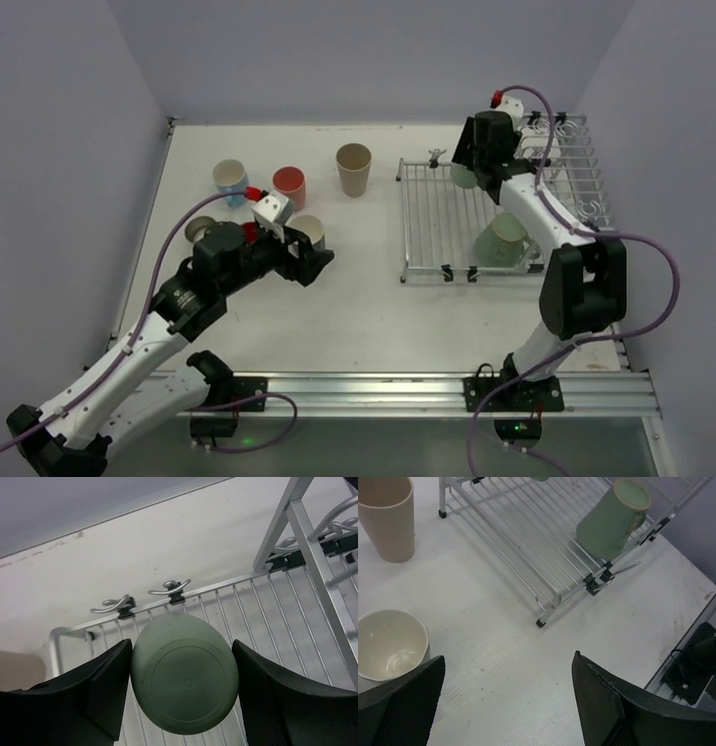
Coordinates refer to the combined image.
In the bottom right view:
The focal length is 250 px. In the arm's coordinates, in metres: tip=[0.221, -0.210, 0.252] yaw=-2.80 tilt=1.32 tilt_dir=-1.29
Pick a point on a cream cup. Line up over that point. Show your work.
Cream cup: at (386, 644)
Where the gripper would land: (475, 720)
Offset right in the picture ≈ -0.127 m
Offset up in the picture ≈ 0.082 m
Picture right, in the arm's axes = (cos(yaw), sin(yaw)) = (cos(-2.80), sin(-2.80)) = (-0.942, -0.335)
Picture up, in the arm's axes = (-sin(yaw), cos(yaw)) = (0.335, -0.942)
Move = offset right · picture right + offset up · picture up = -0.127 · (-0.942, -0.335) + 0.082 · (0.335, -0.942) = (0.147, -0.035) m
Target = tip + move = (0.221, -0.210) + (0.147, -0.035) = (0.368, -0.245) m
Length of the move = √(0.147² + (-0.035)²) = 0.151 m
Lined up already (within 0.02 m)? 0.151 ≥ 0.02, so no
